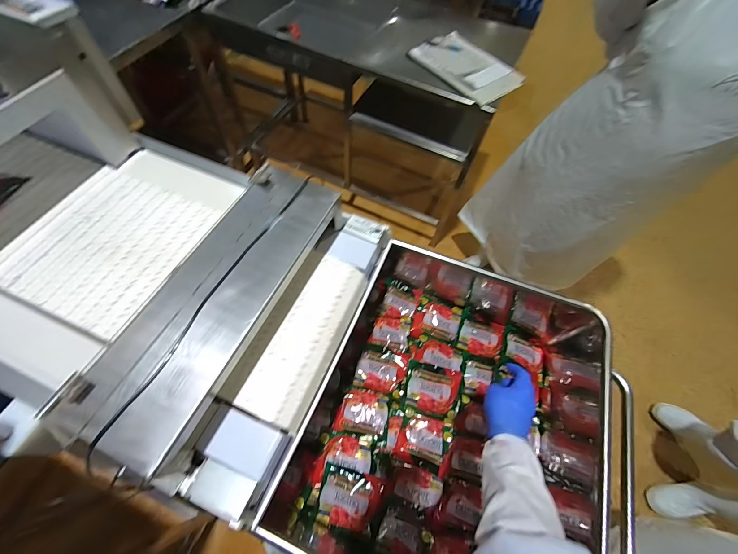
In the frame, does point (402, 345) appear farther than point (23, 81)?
Yes

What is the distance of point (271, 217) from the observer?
52.5 cm

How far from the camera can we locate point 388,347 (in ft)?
2.906

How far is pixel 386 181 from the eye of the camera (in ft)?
5.590

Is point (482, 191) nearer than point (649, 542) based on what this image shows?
No

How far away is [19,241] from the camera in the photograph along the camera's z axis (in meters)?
0.595

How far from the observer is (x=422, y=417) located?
0.802 meters

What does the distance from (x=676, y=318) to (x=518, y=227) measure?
1120 millimetres

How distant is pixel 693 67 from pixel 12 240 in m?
1.275

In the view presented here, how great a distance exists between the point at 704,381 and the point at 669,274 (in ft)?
1.725

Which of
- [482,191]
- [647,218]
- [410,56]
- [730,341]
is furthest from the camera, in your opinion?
[730,341]

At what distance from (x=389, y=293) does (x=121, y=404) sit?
2.251 ft

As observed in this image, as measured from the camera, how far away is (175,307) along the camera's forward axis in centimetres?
44.1

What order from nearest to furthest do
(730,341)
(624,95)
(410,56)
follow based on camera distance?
(624,95), (410,56), (730,341)

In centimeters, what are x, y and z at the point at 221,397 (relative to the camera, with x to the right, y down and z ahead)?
(-22.9, 18.7, 48.2)

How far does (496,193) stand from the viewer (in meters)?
1.165

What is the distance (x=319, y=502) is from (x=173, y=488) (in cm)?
41.8

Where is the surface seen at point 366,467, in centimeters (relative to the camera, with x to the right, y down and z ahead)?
(-0.7, 46.4, 75.8)

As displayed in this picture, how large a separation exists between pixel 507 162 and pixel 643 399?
1.171m

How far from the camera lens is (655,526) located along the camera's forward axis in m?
0.861

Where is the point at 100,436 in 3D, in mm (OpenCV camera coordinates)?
(-317, 188, 366)

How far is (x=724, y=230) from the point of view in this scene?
1.445m

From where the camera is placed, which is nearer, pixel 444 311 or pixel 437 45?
pixel 444 311
